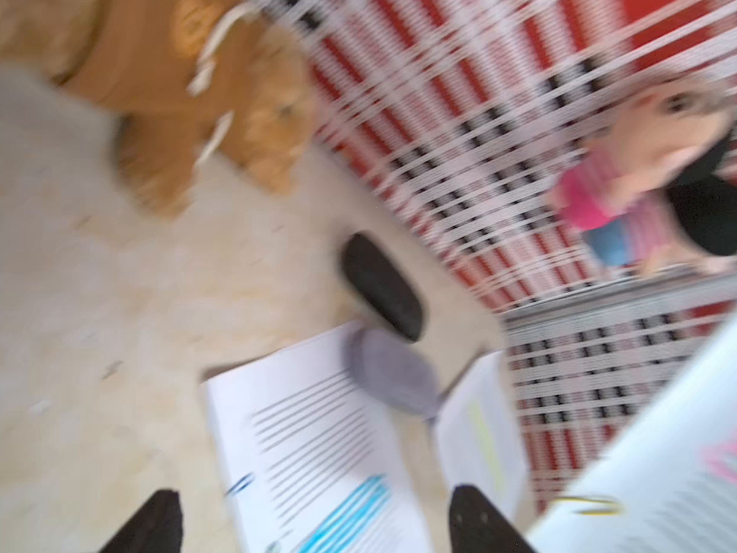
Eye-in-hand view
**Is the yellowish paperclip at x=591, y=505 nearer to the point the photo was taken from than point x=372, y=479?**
Yes.

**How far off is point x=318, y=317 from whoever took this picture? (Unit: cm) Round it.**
39 cm.

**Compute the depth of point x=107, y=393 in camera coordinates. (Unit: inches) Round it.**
8 in.

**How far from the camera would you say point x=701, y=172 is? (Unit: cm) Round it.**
46 cm.

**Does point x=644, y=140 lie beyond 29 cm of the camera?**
Yes.

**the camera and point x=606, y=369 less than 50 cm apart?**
No.

